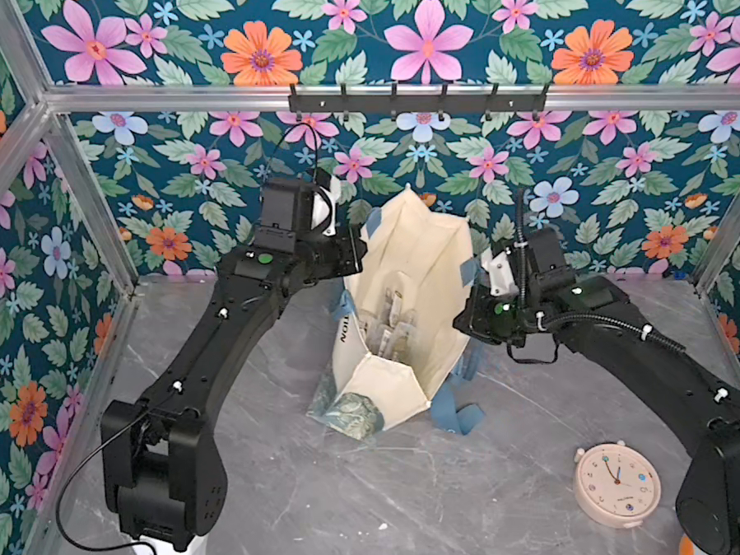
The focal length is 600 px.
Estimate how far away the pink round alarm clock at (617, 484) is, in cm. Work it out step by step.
True size ≈ 13.1 cm
Opposite edges: (617, 442), (617, 526)
Apparent size = 526 - 442 = 84 px
Depth = focal length * true size / apparent size = 600 * 13.1 / 84 = 93.6 cm
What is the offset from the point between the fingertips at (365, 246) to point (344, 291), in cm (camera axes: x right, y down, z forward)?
-2.8, 7.0, -5.9
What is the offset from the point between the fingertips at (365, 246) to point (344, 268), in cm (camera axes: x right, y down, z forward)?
-2.6, 4.3, -9.1
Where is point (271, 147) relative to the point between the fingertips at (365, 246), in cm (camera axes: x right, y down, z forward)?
-16.8, -19.2, 14.5
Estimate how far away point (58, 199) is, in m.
1.035
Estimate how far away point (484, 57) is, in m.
0.916
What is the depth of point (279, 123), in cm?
99.9
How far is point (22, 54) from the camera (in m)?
0.884
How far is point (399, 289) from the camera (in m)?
1.116
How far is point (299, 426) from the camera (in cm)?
101.9
